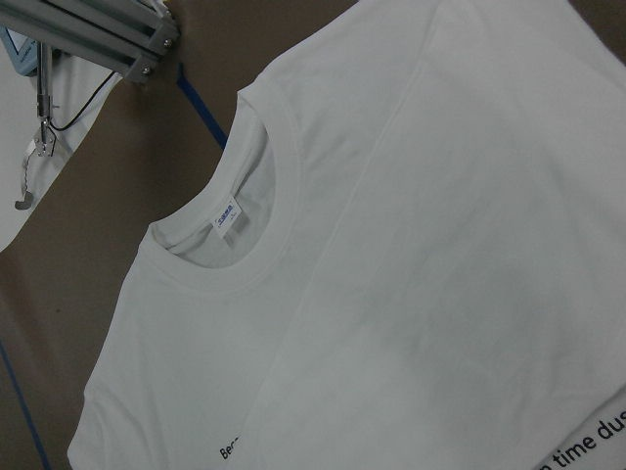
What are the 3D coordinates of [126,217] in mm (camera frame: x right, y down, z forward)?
(-183, -15, 441)

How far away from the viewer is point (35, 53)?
642mm

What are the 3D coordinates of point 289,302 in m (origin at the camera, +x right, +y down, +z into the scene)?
(-0.019, 0.053, 0.350)

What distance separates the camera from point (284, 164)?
13.98 inches

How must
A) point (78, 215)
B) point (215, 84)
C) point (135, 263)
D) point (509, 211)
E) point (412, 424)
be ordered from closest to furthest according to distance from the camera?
point (509, 211), point (412, 424), point (215, 84), point (135, 263), point (78, 215)

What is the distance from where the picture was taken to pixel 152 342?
0.420m

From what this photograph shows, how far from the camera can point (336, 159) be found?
333mm

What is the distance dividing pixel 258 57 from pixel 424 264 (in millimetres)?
216

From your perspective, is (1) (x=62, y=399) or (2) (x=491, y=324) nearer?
(2) (x=491, y=324)

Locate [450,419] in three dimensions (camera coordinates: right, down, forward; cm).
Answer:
(8.7, 11.9, 28.8)

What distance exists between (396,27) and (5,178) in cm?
69.7

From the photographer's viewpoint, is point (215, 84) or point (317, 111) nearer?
point (317, 111)

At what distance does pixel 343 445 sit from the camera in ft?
1.060

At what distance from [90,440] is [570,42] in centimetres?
52.9

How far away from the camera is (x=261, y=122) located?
0.366 metres

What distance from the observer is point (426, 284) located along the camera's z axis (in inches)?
11.74

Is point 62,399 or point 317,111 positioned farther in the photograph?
point 62,399

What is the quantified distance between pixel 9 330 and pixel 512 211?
0.562 m

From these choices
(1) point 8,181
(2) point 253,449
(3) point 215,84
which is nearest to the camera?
(2) point 253,449

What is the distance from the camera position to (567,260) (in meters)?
0.259

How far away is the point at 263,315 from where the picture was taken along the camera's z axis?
0.361 m

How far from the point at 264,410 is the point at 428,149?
0.234 metres

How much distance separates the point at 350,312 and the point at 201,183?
176 mm
